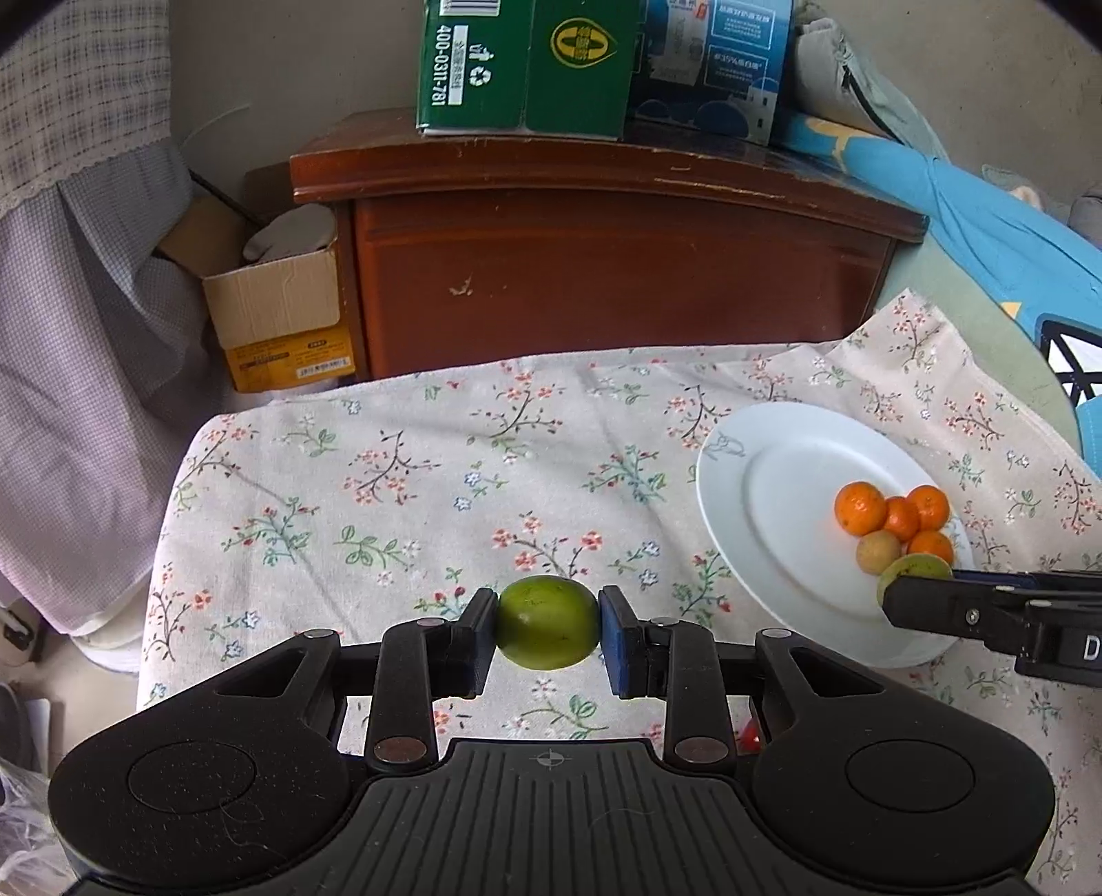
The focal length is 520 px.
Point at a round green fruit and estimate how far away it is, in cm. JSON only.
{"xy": [547, 622], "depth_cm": 14.0}
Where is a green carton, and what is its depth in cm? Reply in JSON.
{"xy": [523, 62], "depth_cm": 20.4}
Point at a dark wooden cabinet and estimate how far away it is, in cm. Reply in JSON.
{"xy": [607, 275], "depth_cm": 32.3}
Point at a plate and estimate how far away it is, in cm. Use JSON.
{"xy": [778, 469], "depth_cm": 30.7}
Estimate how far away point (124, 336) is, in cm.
29.7
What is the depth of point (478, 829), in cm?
4.5
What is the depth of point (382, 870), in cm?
3.8
